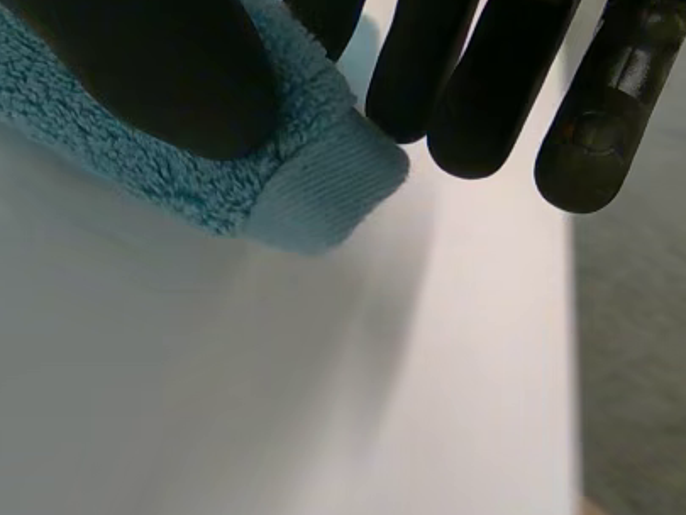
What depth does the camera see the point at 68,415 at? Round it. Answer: Looks like 5 in.
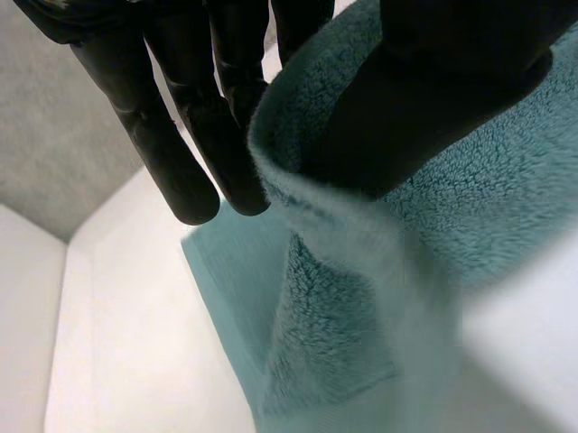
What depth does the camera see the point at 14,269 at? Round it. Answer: Looks like 19 in.
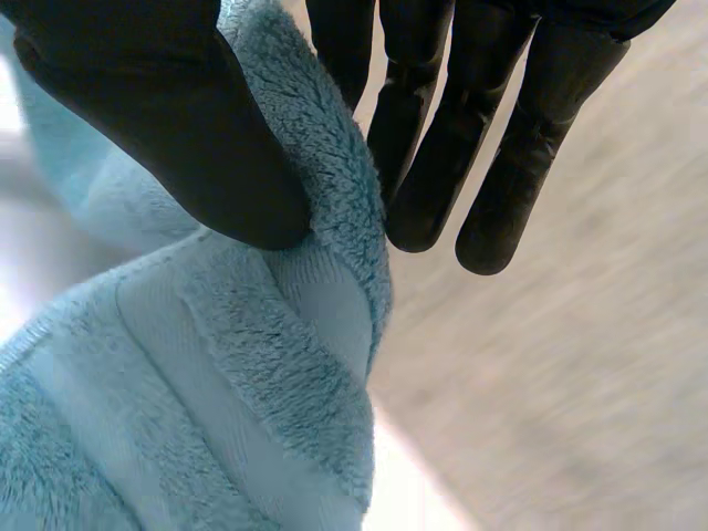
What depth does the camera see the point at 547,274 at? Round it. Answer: Looks like 22 in.
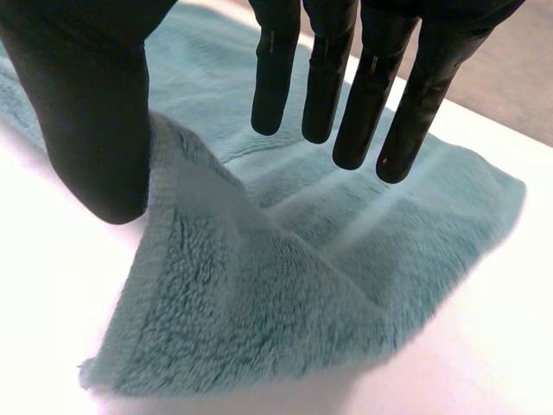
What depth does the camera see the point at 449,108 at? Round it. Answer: Looks like 22 in.
